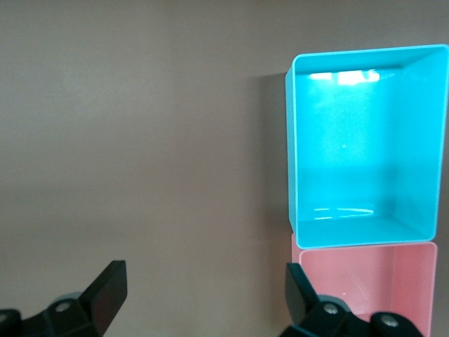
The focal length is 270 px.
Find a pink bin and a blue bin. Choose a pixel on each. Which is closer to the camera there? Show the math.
Pink bin: at (382, 277), depth ≈ 58.8 cm
Blue bin: at (367, 109), depth ≈ 52.5 cm
Compare the depths: 52.5 < 58.8
Closer to the camera: blue bin
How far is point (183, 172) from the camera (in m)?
0.548
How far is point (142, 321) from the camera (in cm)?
61.4
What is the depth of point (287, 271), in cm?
14.2
